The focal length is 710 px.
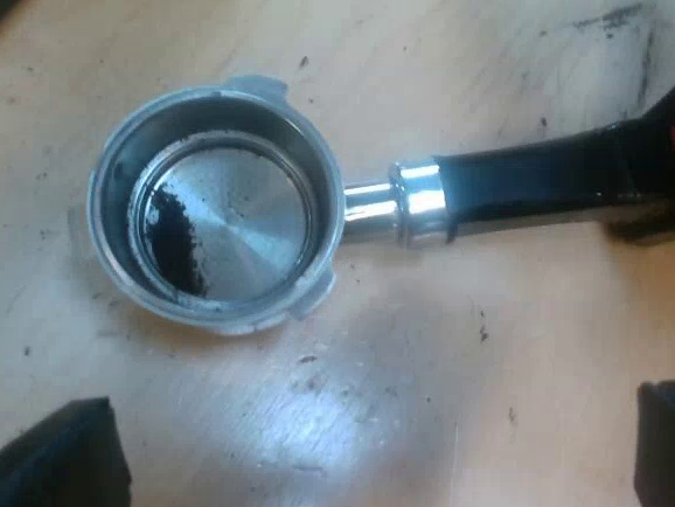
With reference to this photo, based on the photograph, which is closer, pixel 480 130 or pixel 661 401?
pixel 661 401

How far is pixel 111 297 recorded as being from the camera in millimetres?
199

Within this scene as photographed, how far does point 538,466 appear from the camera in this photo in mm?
208

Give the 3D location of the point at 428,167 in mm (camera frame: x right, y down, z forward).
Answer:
(26, -24, 202)

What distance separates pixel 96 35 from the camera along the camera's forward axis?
22.2 centimetres

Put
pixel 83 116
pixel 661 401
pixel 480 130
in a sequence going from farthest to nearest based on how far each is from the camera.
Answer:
1. pixel 480 130
2. pixel 83 116
3. pixel 661 401

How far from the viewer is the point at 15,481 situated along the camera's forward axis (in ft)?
0.290

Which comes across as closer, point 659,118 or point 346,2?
point 659,118

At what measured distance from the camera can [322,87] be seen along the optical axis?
9.16 inches

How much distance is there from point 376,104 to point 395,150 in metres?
0.017

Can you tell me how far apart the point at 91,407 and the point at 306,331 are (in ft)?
0.327

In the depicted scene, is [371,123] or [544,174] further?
[371,123]

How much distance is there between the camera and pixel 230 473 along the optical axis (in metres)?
0.191

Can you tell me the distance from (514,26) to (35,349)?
0.189 m

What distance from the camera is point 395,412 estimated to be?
204 mm

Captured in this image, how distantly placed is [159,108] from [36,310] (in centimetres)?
6.5

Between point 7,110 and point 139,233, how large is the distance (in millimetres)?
61

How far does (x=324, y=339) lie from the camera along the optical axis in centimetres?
20.7

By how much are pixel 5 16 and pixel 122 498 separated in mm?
163

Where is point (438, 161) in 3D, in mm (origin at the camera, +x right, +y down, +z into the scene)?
(29, -26, 204)

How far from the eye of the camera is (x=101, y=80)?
218mm

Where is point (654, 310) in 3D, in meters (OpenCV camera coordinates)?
(0.104, 0.019, 0.231)

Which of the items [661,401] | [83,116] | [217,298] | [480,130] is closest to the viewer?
[661,401]
